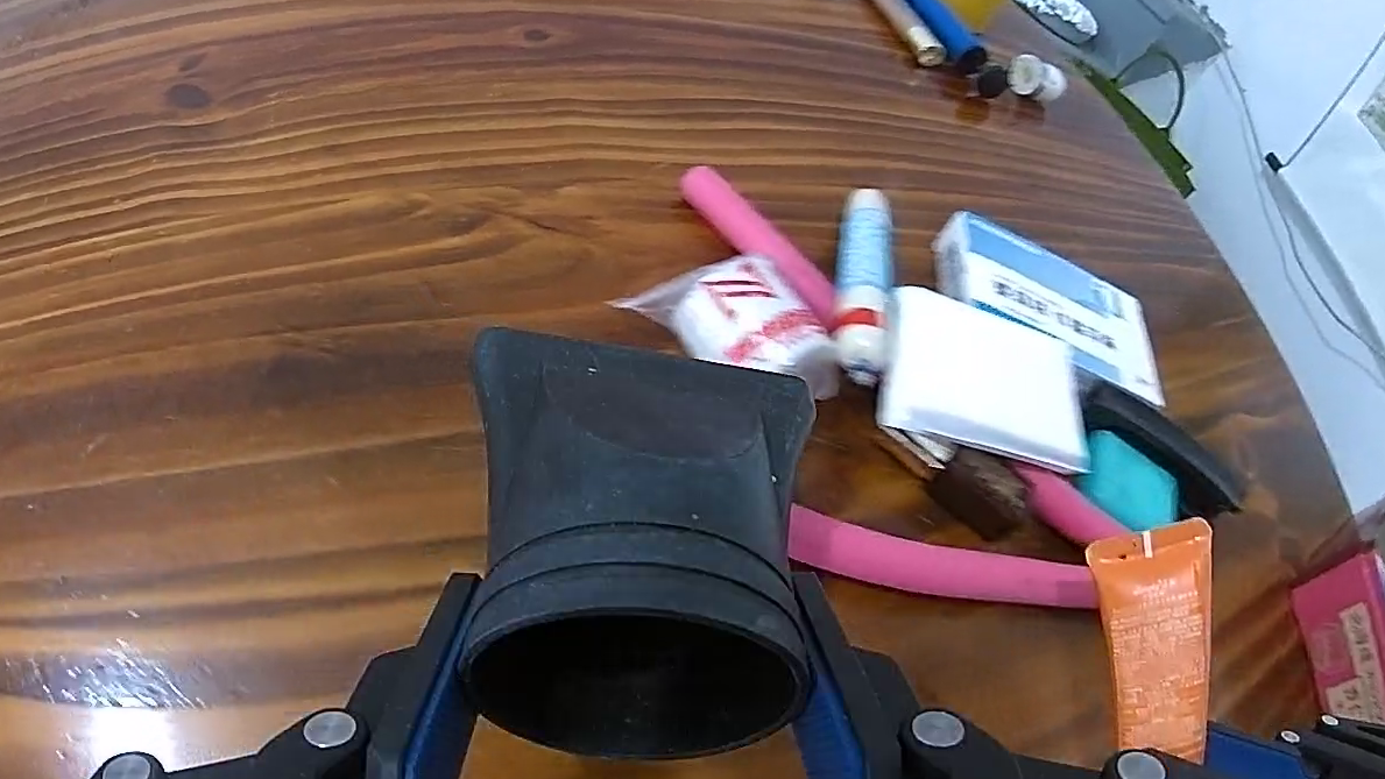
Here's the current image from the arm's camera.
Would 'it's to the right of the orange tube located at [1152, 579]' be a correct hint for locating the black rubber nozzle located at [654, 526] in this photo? no
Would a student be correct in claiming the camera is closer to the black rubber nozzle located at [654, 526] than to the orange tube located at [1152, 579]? yes
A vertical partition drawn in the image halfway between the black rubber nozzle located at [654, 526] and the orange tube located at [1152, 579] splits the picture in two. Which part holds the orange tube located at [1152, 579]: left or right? right
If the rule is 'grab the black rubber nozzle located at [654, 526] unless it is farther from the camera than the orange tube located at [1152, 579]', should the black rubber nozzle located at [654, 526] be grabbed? yes
